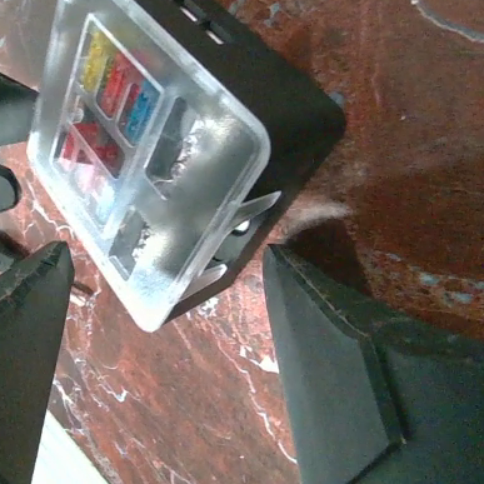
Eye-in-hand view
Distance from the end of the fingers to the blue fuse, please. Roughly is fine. around 5 centimeters
